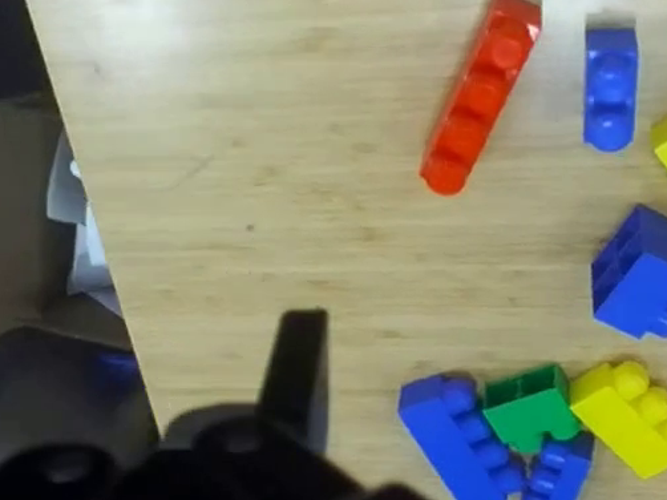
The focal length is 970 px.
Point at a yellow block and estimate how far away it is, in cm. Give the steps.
Location: (627, 412)
Endpoints: (604, 443), (659, 387)
Apparent size = √((659 − 604)² + (443 − 387)²) = 78 px
Actual size ≈ 6.3 cm
Distance from the camera = focal length × actual size ÷ apparent size = 970 × 6.3 ÷ 78 = 78.3 cm
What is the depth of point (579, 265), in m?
0.723
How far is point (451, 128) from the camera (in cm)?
62.5
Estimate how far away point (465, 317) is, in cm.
76.5
